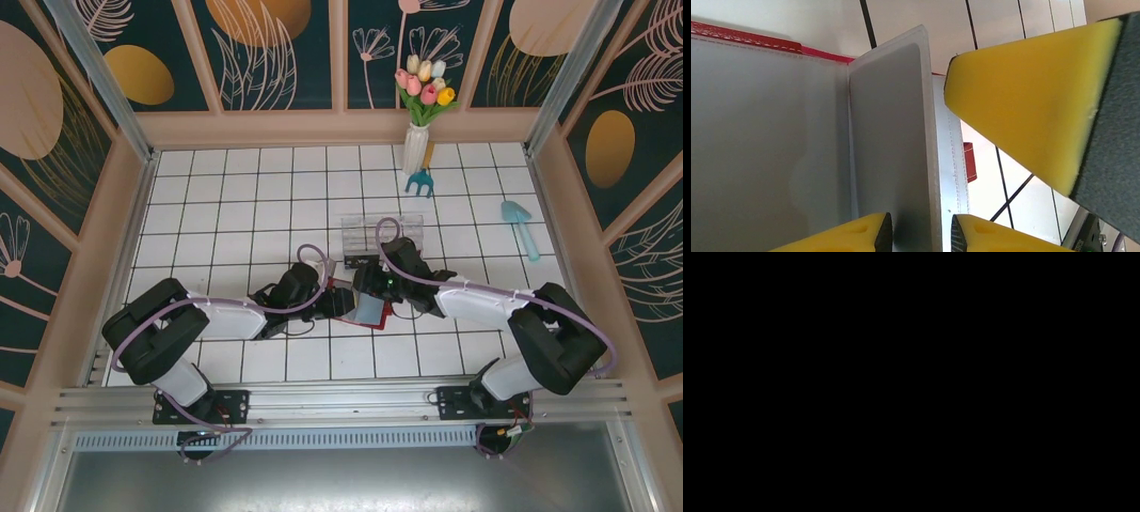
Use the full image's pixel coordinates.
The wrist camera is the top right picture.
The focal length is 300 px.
Question: How far is the grey inner leaf at <897, 163> from where the fingertips are? Round it. Say it as you would aloud.
Answer: two centimetres

